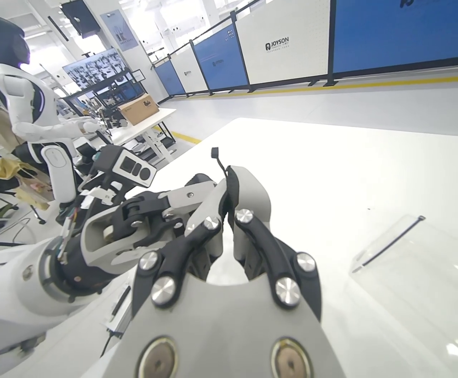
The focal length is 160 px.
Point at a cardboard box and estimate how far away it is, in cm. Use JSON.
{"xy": [139, 109], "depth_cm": 147.0}
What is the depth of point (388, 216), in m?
0.23
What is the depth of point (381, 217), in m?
0.23
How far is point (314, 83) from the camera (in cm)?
210.6
